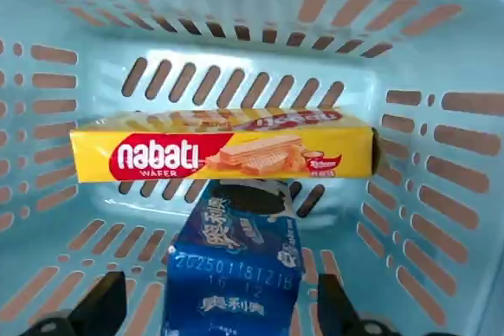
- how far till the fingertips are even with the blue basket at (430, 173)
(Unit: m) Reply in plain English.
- The approach depth from the fingertips to the blue basket at (430, 173) is about 0.056 m.
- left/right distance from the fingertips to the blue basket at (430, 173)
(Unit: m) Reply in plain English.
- Seen from the wrist camera, the blue basket at (430, 173) is offset from the fingertips by 0.123 m to the right.
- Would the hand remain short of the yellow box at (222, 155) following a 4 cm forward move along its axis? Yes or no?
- Yes
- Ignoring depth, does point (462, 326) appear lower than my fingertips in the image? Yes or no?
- Yes.
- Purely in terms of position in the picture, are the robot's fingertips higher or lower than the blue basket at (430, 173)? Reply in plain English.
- In the picture, the robot's fingertips appear lower than the blue basket at (430, 173).
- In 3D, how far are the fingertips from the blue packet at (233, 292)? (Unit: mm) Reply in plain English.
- Measured from the fingertips, the blue packet at (233, 292) is 10 mm away.
